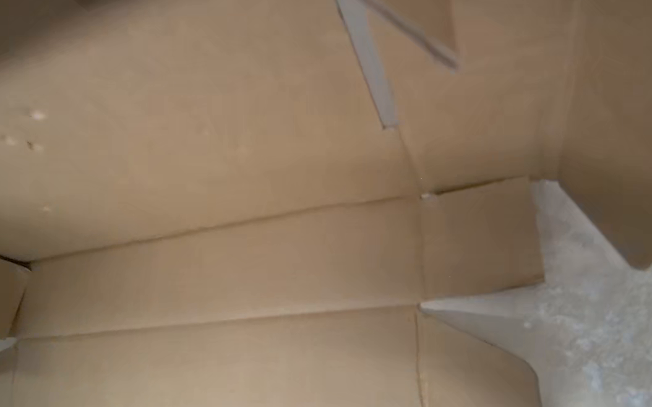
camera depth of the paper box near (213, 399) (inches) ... 8.3
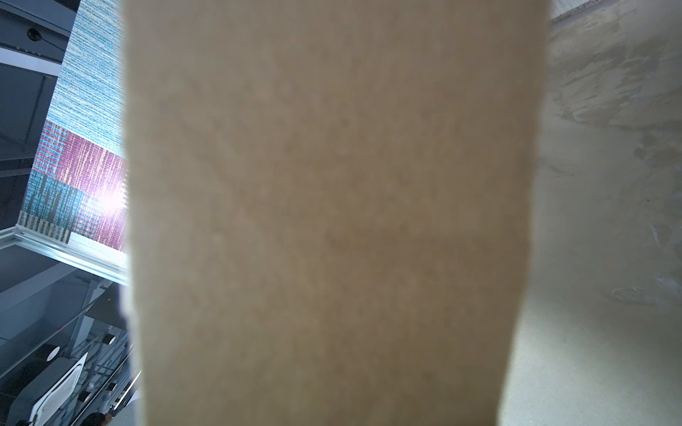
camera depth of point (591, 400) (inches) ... 7.7
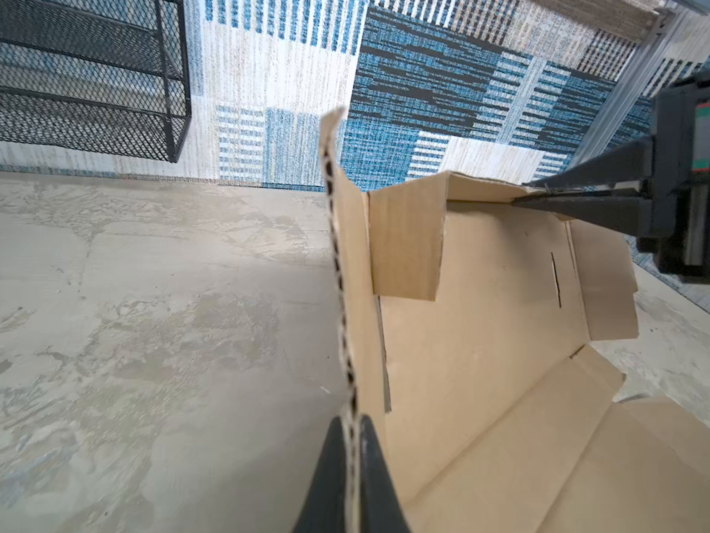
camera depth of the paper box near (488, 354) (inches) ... 8.1
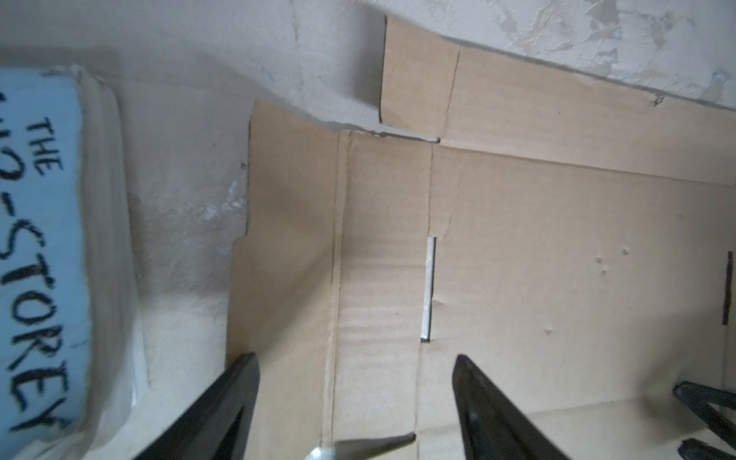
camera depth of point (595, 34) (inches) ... 6.9
